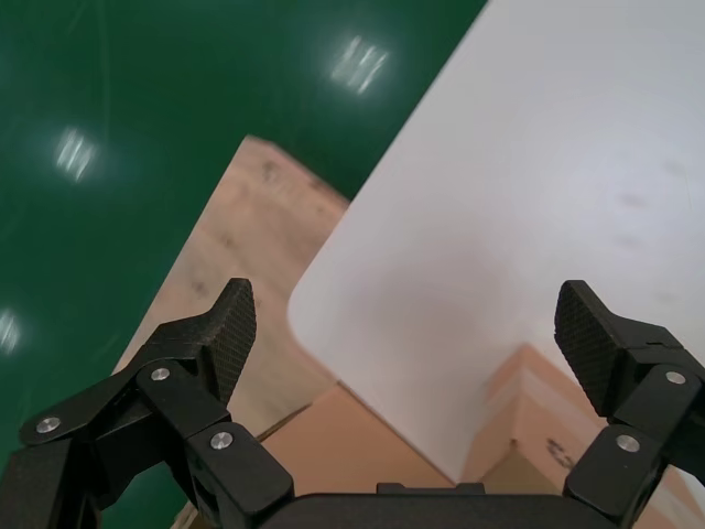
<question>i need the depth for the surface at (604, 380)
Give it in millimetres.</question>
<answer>123 mm</answer>
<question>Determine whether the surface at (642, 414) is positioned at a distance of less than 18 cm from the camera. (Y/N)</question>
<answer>Y</answer>
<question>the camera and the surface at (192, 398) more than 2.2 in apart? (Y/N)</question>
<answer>Y</answer>
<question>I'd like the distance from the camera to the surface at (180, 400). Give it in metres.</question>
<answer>0.099 m</answer>
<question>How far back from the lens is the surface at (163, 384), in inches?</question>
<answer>4.1 in</answer>
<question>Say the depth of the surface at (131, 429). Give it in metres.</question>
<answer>0.101 m</answer>
